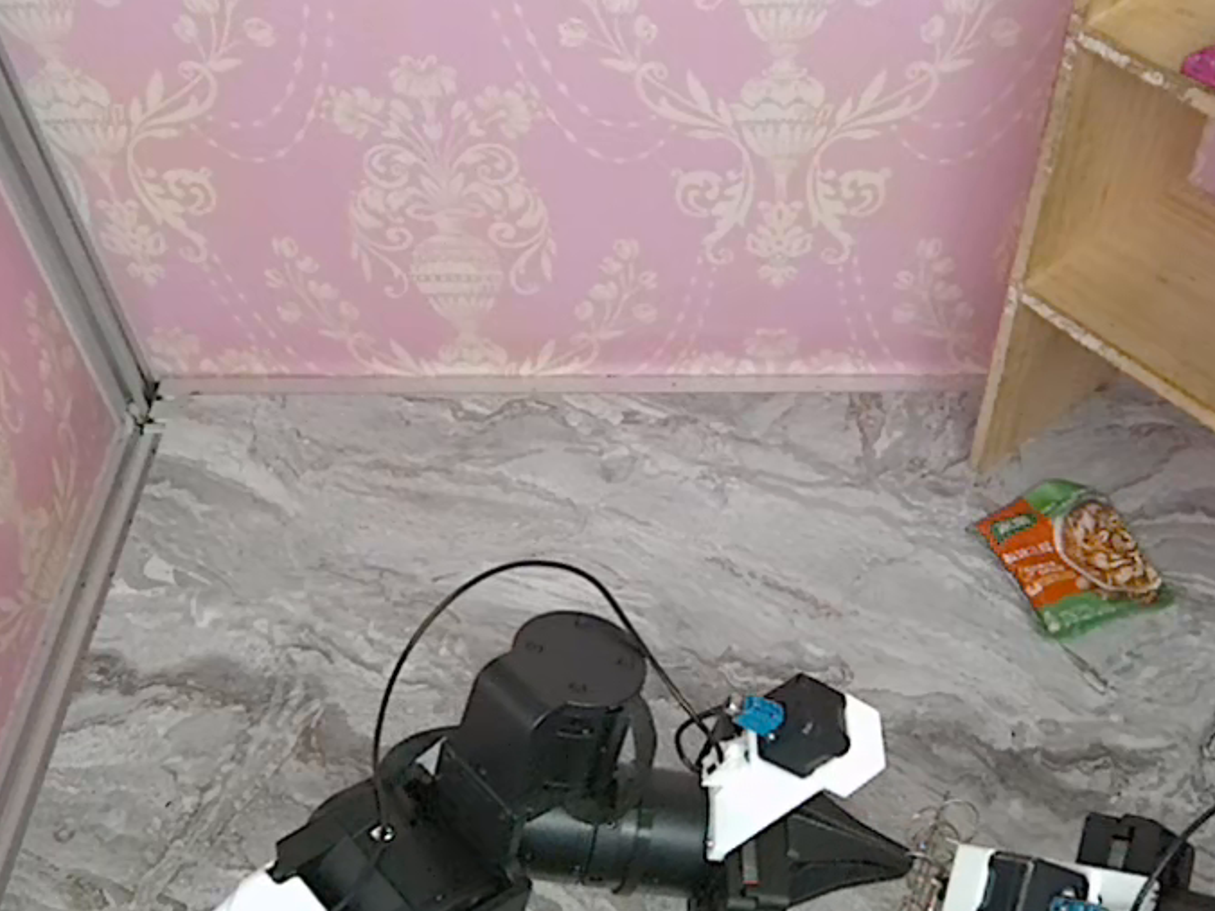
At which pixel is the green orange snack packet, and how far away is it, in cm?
(1077, 563), 109.1 cm
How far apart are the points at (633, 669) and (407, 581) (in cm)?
58.1
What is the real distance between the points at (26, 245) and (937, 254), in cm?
76.7
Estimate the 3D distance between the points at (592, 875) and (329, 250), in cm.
74.7
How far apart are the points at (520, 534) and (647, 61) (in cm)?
39.5
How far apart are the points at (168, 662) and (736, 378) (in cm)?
56.2
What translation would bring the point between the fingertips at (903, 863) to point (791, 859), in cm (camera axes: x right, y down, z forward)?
-5.7, -1.5, -5.0
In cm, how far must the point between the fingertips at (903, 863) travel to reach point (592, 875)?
15.5
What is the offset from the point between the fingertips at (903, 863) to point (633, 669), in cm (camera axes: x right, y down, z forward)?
-12.5, -10.3, -8.8
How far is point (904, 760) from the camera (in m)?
0.987
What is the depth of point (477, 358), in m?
1.258
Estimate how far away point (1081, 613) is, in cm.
105.3
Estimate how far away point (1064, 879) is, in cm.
50.4
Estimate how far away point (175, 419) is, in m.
1.235
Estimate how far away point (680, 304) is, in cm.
120.6
